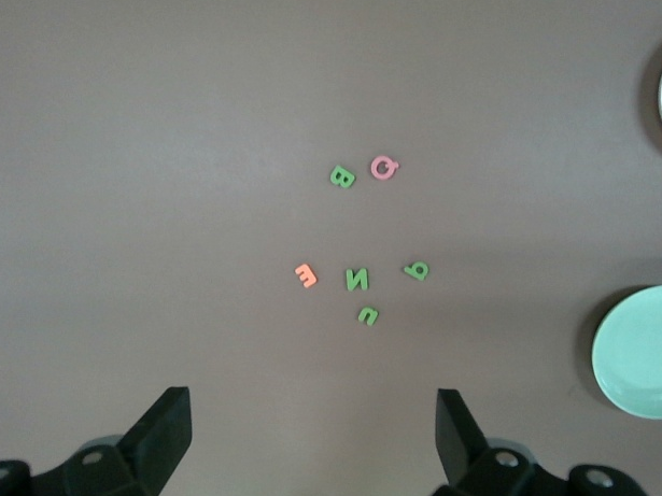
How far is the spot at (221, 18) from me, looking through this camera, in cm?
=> Approx. 59.3 centimeters.
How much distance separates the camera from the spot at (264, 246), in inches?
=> Approx. 24.7 inches.
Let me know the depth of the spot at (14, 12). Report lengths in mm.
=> Approx. 611 millimeters.
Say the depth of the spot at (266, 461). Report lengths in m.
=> Approx. 0.668 meters.
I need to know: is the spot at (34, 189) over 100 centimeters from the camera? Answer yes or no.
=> No.
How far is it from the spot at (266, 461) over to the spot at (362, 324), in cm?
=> Approx. 27.8 centimeters.
